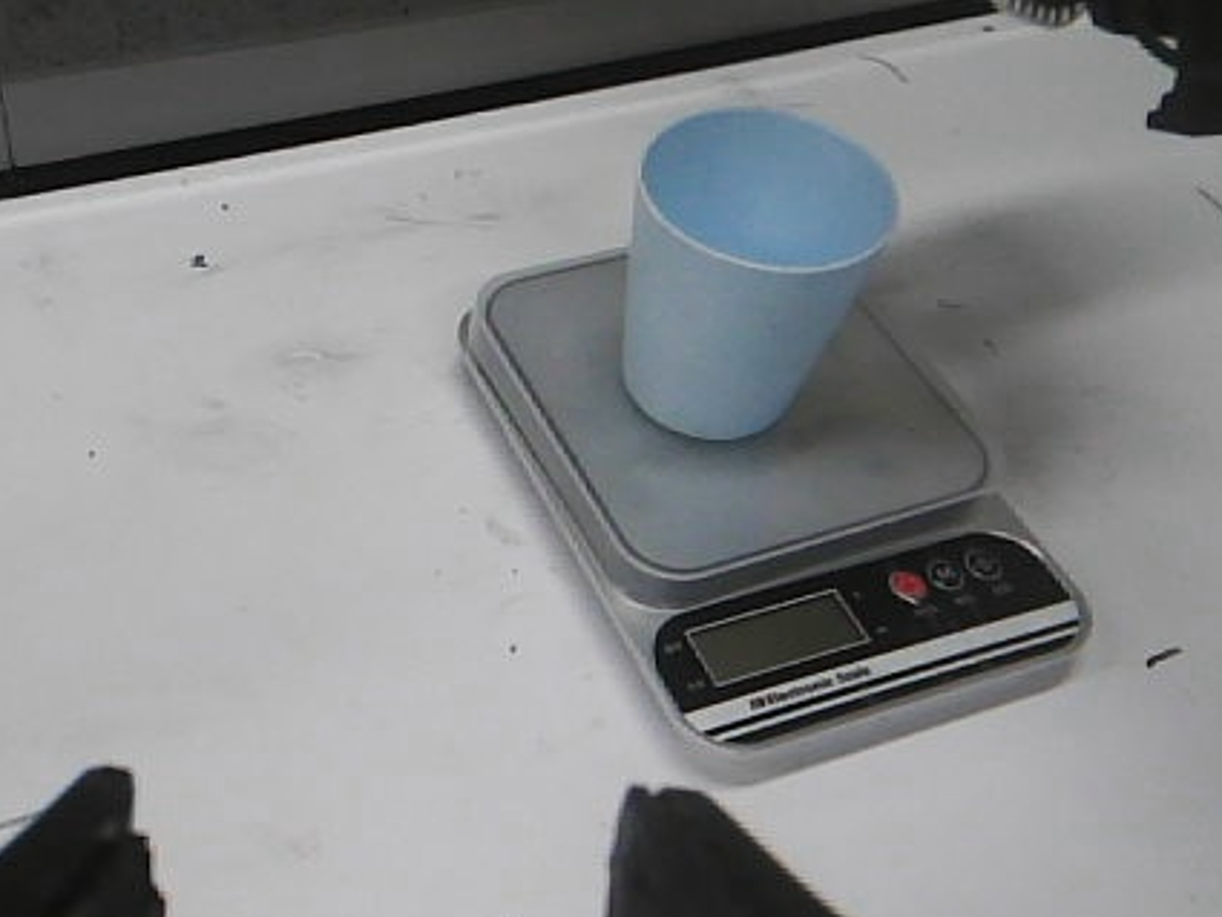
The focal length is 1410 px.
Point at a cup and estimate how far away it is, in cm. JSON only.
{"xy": [763, 211], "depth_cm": 44.5}
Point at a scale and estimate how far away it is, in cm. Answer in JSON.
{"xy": [820, 584], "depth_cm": 44.6}
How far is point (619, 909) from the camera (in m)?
0.13
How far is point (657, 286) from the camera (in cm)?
41.8
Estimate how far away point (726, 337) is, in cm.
41.7
